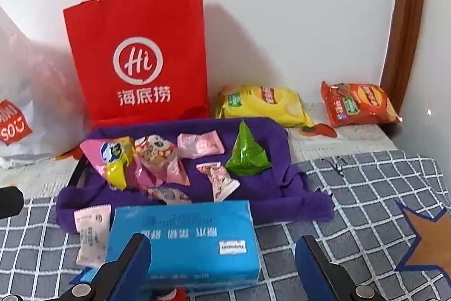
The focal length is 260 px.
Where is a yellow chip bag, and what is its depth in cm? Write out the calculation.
Position in the image: (280, 104)
Opposite edges: (219, 98), (303, 110)
Size in pixels = sqrt((303 - 219)**2 + (110 - 98)**2) = 85 px
Actual size ~ 16.9 cm
Distance from the camera = focal length * actual size / size in pixels = 260 * 16.9 / 85 = 51.7 cm
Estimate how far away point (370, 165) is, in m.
0.408
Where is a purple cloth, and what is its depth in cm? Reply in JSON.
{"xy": [292, 201], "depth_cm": 31.4}
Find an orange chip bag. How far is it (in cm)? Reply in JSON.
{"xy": [349, 102], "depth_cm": 50.8}
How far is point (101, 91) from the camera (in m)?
0.410
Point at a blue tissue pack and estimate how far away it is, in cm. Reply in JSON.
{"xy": [205, 245], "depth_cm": 24.6}
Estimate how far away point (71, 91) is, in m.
0.432
